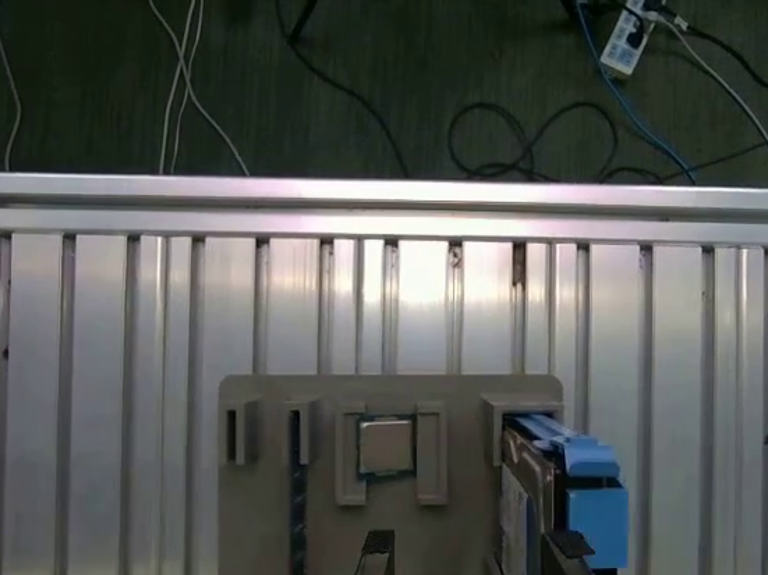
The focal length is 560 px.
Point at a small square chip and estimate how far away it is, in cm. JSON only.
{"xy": [386, 447], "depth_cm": 32.3}
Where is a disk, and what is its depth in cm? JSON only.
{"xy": [520, 508], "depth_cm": 23.7}
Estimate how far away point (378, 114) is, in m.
1.196
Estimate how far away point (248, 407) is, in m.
0.316
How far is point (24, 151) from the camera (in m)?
1.192
